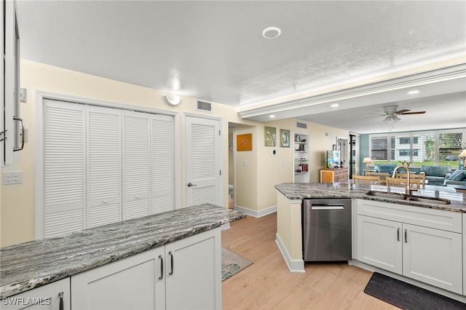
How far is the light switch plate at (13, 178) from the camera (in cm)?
206.8
